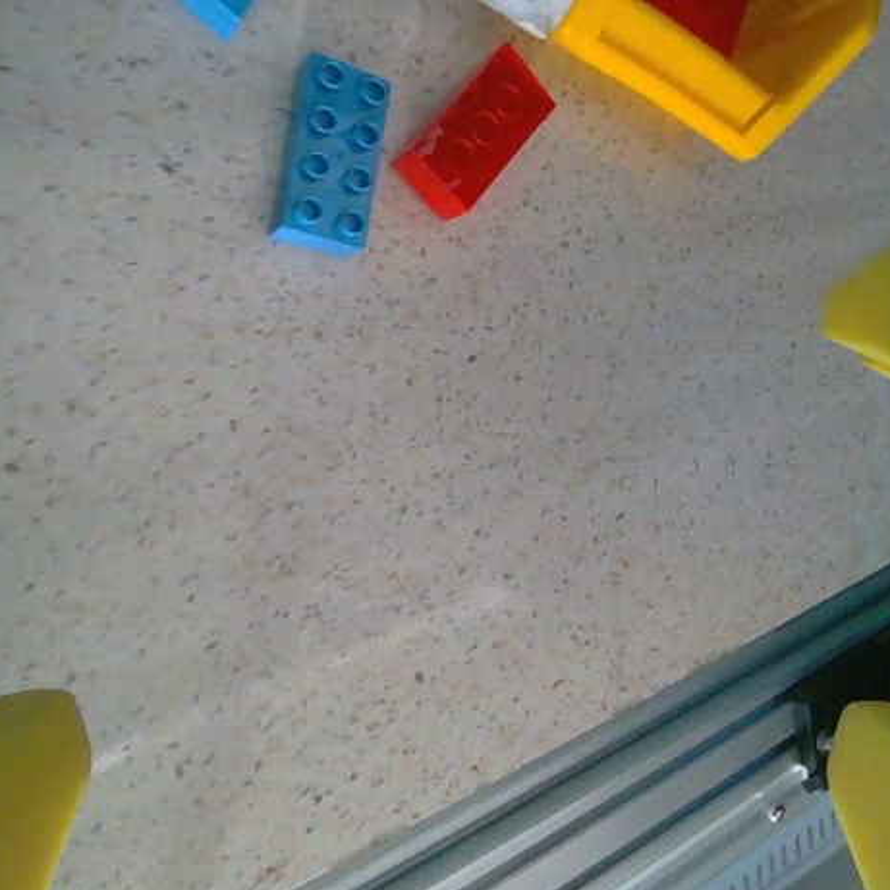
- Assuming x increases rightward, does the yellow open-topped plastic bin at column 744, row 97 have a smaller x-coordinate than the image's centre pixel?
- No.
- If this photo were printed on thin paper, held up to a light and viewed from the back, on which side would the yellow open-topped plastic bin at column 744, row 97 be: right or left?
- Left.
